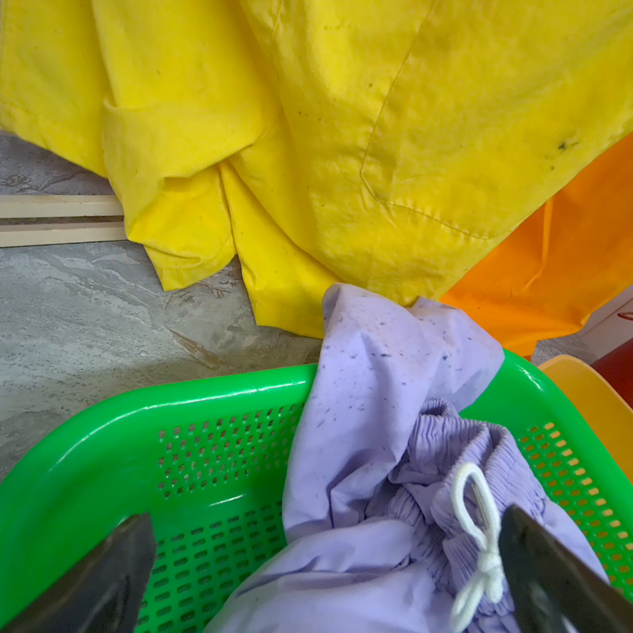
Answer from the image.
The distance from the fingertips to the green basket at pixel column 56, row 481 is 120 millimetres.
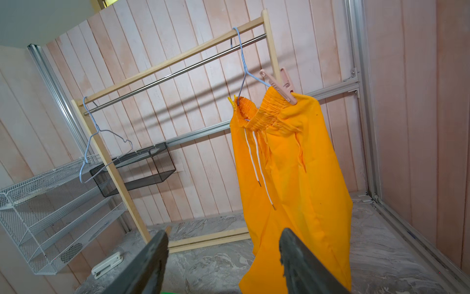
The distance from the fingertips to the pink clothespin at pixel column 279, row 86 is 240 millimetres.
